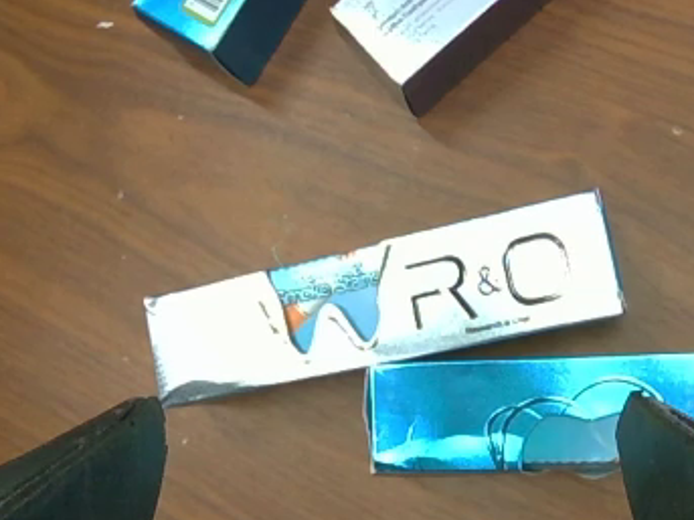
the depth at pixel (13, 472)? About 10.6 cm.
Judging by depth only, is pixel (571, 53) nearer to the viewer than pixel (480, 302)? No.
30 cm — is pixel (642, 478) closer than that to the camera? Yes.
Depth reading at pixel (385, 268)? About 30.5 cm.
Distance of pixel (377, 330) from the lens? About 30.1 cm.
